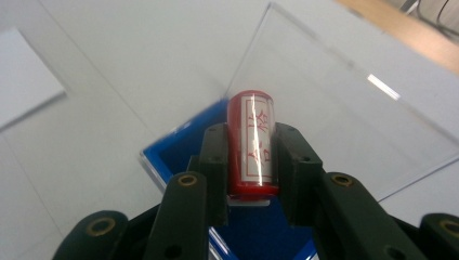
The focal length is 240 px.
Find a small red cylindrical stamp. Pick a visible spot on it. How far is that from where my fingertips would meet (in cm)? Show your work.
Where the fingertips would meet: pixel (247, 143), depth ≈ 11.2 cm
Small red cylindrical stamp: pixel (252, 186), depth ≈ 8.8 cm
Forward = object depth − fingertip depth = 8.8 − 11.2 = -2.4 cm
Right of the fingertips ≈ 0.0 cm
Down from the fingertips ≈ 1.5 cm
Distance = √(forward² + right² + down²) = √((-2.4)² + 0.0² + 1.5²) = 2.8 cm
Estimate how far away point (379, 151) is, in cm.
21.6
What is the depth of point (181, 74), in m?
0.236
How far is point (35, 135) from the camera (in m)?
0.192
